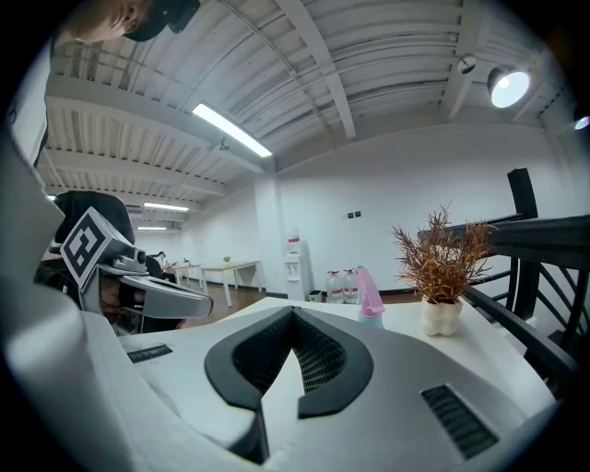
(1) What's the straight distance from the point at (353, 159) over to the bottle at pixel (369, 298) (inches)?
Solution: My estimate is 101.8 in.
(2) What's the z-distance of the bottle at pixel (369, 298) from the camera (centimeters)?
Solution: 14.3 cm.
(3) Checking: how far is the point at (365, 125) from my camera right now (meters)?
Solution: Roughly 1.980 m.
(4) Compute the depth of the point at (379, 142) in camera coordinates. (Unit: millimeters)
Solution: It's about 1900 mm away.
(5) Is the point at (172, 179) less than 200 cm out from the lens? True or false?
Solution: False.
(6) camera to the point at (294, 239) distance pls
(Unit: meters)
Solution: Depth: 2.264 m.
